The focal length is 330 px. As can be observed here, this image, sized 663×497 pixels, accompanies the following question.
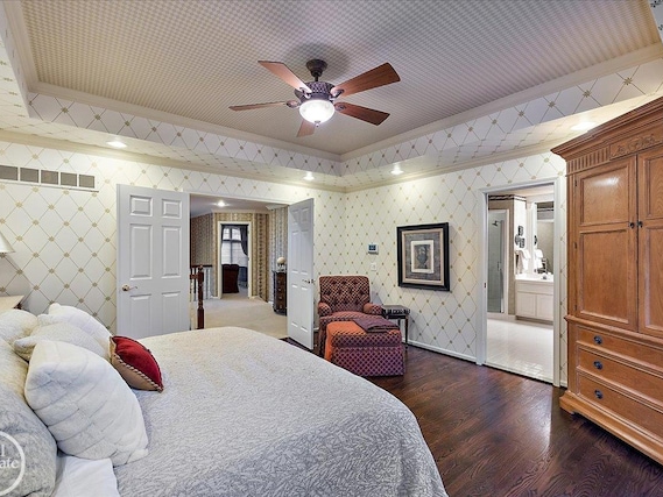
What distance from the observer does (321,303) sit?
4441 millimetres

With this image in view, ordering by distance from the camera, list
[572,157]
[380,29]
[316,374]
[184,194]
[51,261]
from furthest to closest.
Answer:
[184,194]
[51,261]
[572,157]
[380,29]
[316,374]

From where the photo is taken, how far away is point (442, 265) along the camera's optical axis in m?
4.31

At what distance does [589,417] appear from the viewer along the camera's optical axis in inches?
99.6

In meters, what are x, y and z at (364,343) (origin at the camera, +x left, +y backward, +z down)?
(-0.35, -3.55, 1.01)

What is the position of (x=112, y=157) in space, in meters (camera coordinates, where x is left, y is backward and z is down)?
(2.35, -3.60, -0.98)

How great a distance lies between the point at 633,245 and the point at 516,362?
7.10 feet

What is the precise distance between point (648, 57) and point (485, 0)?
1.41m

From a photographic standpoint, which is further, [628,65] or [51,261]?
[51,261]

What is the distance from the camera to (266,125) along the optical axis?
3.74m

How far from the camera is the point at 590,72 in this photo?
8.50 feet

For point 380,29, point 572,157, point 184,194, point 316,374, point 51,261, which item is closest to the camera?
point 316,374

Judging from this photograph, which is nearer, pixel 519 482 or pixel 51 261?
pixel 519 482

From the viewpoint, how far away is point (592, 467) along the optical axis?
2.08m

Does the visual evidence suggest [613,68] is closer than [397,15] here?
No

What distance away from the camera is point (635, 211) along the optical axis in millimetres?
2271

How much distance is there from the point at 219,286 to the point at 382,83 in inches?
313

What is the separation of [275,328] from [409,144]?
3577 mm

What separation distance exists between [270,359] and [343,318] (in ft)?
7.04

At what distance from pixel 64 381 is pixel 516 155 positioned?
13.5ft

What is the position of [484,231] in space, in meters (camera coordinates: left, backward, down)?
(-1.80, -3.94, -0.21)

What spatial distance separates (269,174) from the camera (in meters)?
4.67

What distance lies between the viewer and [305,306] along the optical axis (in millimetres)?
4535
